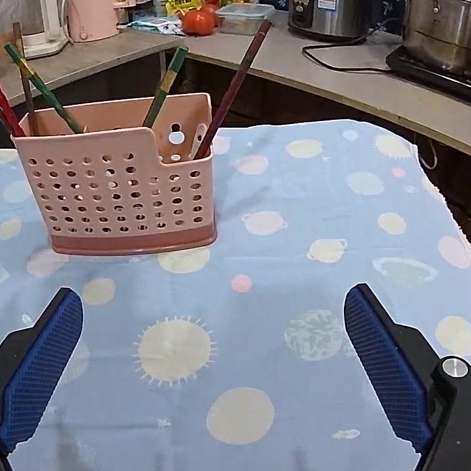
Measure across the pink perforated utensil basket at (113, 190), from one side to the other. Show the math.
Physical size ≈ 15.9 cm
Edges: (110, 101), (124, 254)
Size in pixels = sqrt((124 - 110)^2 + (254 - 101)^2) = 154 px
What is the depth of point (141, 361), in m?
0.289
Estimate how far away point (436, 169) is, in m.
0.660
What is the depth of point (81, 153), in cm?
31.1
